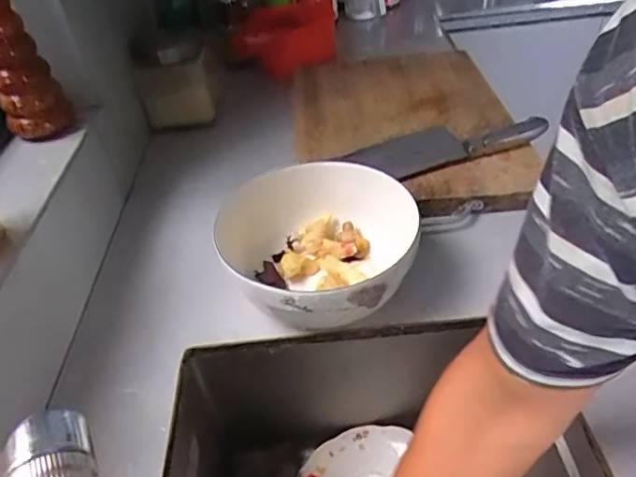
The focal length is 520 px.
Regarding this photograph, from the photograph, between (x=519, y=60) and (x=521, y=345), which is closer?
(x=521, y=345)

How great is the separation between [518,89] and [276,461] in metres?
1.139

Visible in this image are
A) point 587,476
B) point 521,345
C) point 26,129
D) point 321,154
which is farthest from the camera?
point 321,154

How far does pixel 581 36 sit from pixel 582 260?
1.387 meters

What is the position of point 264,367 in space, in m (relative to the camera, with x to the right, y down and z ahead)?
(-0.057, 0.136, 0.554)

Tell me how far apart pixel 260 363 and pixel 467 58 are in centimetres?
67.9

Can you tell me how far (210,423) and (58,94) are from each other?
16.13 inches

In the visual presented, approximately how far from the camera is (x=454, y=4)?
1.399 metres

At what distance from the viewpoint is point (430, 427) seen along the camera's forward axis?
37.0 centimetres

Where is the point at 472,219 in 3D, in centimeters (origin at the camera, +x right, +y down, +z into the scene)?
(18.9, -2.3, 63.9)

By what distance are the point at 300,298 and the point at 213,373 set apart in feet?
0.502

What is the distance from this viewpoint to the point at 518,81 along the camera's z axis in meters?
1.354

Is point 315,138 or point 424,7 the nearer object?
point 315,138

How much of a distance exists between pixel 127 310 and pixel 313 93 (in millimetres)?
499

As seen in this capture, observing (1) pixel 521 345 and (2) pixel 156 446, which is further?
(2) pixel 156 446

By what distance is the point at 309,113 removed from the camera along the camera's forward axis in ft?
2.719

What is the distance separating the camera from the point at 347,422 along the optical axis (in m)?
0.621

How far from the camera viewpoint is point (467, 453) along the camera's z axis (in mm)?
356

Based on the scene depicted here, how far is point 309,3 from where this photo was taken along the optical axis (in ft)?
3.789

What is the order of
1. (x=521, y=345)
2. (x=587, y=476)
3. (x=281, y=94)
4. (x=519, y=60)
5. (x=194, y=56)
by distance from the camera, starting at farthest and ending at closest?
1. (x=519, y=60)
2. (x=281, y=94)
3. (x=194, y=56)
4. (x=587, y=476)
5. (x=521, y=345)

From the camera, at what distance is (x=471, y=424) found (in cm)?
35.5

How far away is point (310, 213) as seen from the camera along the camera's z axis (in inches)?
23.93

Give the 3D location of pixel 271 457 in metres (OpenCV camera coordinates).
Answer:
(-0.053, 0.252, 0.602)
